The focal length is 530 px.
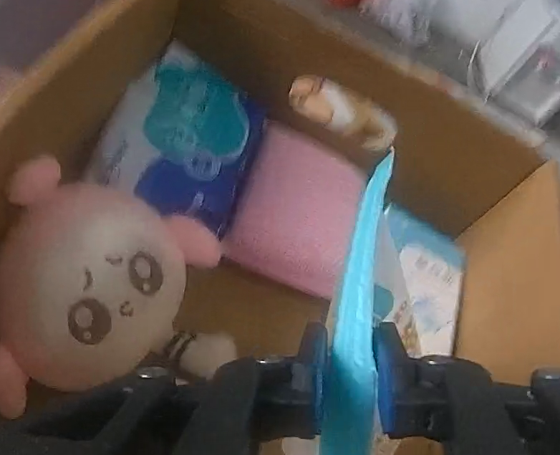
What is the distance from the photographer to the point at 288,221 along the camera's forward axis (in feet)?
1.082

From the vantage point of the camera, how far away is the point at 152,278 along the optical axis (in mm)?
234

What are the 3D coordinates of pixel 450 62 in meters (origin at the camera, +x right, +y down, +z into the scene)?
(0.561, -0.553, 1.682)

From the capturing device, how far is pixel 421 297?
0.335 m

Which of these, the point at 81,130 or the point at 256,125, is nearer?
the point at 81,130

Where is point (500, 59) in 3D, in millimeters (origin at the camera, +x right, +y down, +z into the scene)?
(737, -568, 1650)

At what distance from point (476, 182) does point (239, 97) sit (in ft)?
0.578

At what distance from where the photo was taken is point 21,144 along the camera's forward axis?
20.3 centimetres

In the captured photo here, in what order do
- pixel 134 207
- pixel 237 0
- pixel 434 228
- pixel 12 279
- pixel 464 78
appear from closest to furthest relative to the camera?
1. pixel 12 279
2. pixel 134 207
3. pixel 237 0
4. pixel 434 228
5. pixel 464 78

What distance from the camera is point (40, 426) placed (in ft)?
0.262

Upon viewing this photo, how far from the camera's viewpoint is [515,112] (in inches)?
66.78

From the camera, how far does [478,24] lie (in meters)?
1.735

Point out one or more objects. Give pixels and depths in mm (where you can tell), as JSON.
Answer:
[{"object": "pink round-faced plush toy", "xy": [87, 288], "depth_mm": 214}, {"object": "pink towel", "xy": [301, 209], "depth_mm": 338}, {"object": "flat tissue packet", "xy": [366, 266]}]

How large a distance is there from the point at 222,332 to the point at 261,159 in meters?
0.117

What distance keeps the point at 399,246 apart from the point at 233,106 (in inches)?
5.65

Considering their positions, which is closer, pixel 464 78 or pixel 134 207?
pixel 134 207

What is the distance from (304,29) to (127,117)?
0.125 m

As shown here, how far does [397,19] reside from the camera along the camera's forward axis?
5.231 ft
